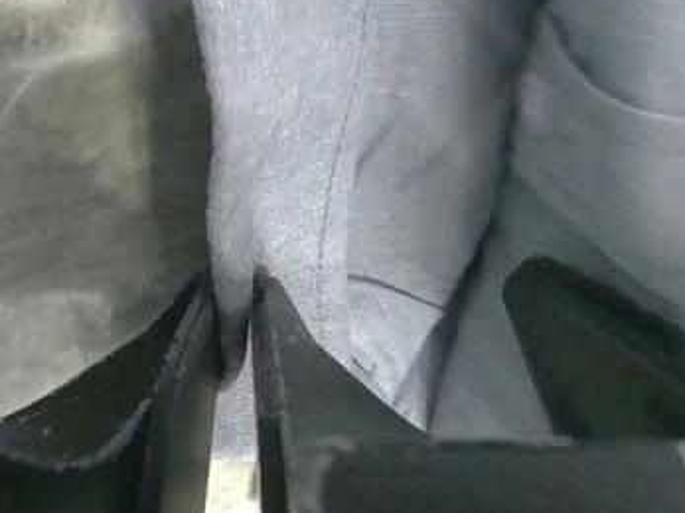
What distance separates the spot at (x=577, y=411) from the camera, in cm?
14.0 centimetres
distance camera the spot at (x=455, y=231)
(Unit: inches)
7.2 inches
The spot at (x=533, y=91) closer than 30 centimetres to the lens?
Yes
